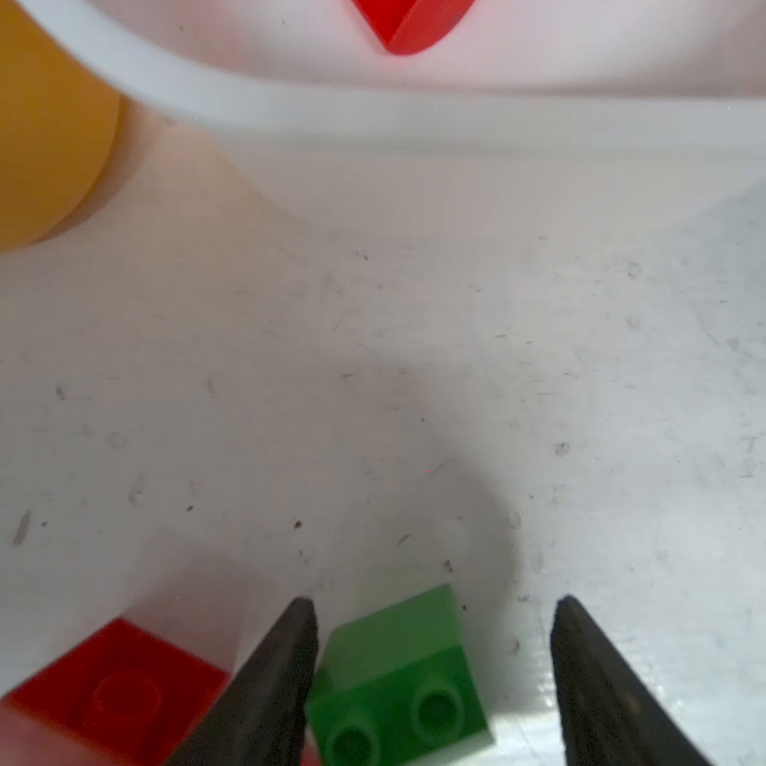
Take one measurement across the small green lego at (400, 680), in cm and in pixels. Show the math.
True size ≈ 3.1 cm
Edges: (307, 704), (468, 664)
Size in the image = √((468 − 307)² + (704 − 664)²) = 166 px
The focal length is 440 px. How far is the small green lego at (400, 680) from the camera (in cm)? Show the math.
Distance = focal length × true size / size in the image = 440 × 3.1 / 166 = 8.2 cm
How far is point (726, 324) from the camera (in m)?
0.121
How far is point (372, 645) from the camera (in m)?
0.095
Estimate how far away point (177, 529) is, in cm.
11.0
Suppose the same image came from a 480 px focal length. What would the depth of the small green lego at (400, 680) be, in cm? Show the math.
Distance = focal length × true size / size in the image = 480 × 3.1 / 166 = 9.0 cm
